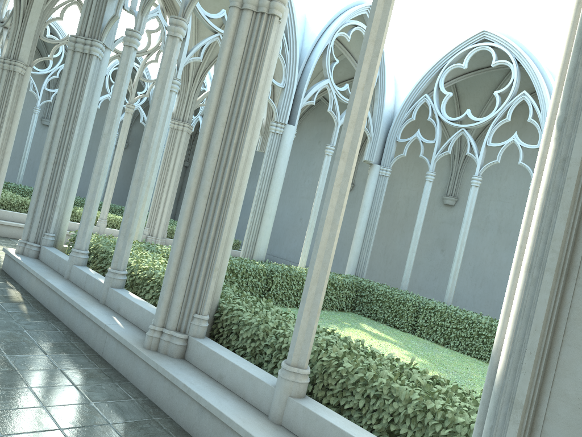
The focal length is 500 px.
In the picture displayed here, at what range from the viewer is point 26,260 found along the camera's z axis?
7896 millimetres

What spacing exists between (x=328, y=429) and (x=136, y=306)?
9.88ft

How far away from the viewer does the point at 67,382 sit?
456 centimetres

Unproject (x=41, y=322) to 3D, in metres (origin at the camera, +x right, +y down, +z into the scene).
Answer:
(-3.03, 1.26, 6.13)

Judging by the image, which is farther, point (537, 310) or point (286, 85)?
point (286, 85)

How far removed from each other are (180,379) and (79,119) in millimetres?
5609

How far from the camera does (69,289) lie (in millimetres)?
6620

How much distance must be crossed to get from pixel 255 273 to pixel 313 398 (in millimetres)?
6286

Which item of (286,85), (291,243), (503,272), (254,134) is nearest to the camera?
(254,134)

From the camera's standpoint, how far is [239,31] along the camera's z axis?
4975 millimetres

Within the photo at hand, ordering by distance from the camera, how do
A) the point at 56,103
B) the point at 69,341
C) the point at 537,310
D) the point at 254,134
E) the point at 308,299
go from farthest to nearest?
the point at 56,103
the point at 69,341
the point at 254,134
the point at 308,299
the point at 537,310

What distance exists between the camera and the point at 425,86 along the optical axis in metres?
13.8

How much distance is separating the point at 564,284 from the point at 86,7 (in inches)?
336

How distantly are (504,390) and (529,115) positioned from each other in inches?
415

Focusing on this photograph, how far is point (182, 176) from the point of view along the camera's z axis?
97.2ft

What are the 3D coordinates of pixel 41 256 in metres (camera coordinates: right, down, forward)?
(-4.03, 0.62, 8.14)

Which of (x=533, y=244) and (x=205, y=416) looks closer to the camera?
(x=533, y=244)

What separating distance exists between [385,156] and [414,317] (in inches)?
186

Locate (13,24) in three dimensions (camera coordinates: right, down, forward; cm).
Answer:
(-645, -452, 1173)

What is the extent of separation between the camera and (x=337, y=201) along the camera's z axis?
3909 mm

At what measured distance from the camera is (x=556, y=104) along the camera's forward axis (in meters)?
2.85

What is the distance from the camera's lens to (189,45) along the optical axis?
14573mm

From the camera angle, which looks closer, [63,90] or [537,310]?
[537,310]
